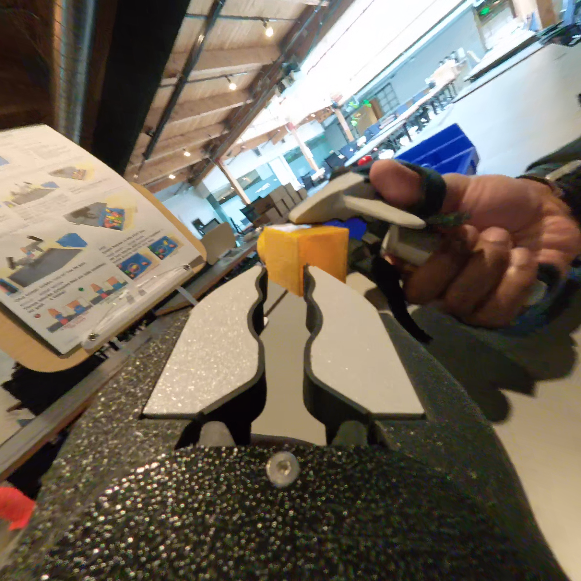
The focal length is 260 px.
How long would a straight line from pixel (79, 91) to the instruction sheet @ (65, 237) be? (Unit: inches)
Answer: 114.2
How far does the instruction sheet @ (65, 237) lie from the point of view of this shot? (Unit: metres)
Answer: 0.428
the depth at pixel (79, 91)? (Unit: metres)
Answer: 2.288
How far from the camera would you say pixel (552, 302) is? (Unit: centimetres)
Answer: 19.5
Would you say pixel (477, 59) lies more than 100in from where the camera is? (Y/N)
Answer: Y
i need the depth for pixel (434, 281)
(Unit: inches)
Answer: 6.6
